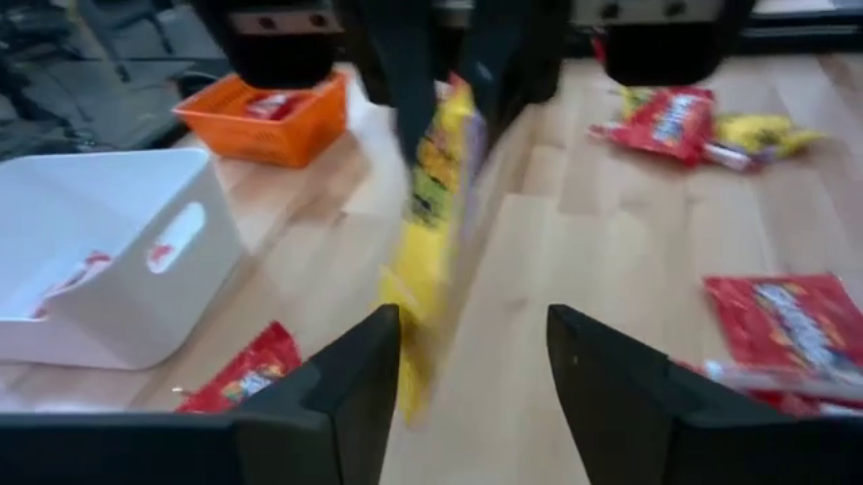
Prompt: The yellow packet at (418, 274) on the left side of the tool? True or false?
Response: True.

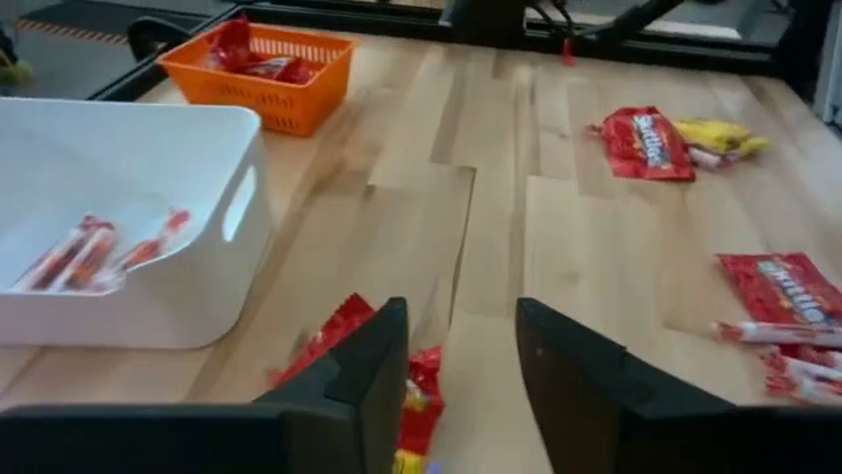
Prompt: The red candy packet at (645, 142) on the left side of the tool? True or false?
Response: False.

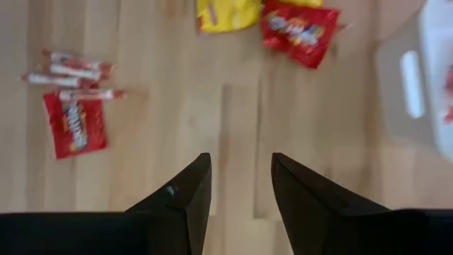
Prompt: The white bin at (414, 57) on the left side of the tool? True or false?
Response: False.

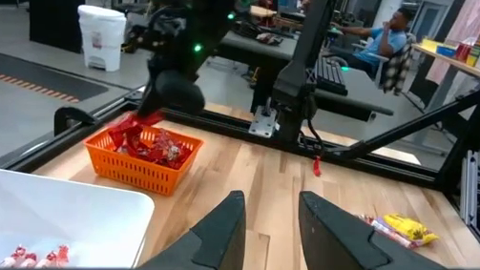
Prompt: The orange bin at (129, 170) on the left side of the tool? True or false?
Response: True.

